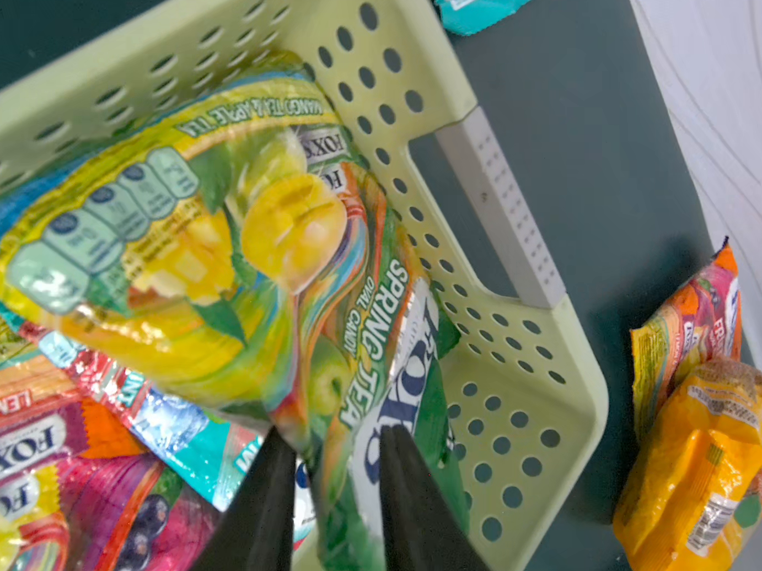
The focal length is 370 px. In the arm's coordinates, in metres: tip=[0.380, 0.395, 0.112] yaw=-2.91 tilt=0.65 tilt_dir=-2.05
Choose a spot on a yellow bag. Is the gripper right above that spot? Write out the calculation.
Yellow bag: pixel (711, 472)
Spot straight below the gripper: (246, 349)
Error right in the picture: about 0.307 m
Error up in the picture: about -0.096 m
Picture right, in the arm's axes = (cos(yaw), sin(yaw)) = (cos(-2.91), sin(-2.91)) = (-0.973, -0.230)
Picture up, in the arm's axes = (-sin(yaw), cos(yaw)) = (0.230, -0.973)
Move = error right * picture right + error up * picture up = 0.307 * (-0.973, -0.230) + (-0.096) * (0.230, -0.973) = (-0.321, 0.023) m
Target = tip + move = (0.380, 0.395) + (-0.321, 0.023) = (0.059, 0.418) m
Distance to move = sqrt((-0.321)^2 + 0.023^2) = 0.322 m
Lined up (within 0.02 m)? 0.322 >= 0.02, so no
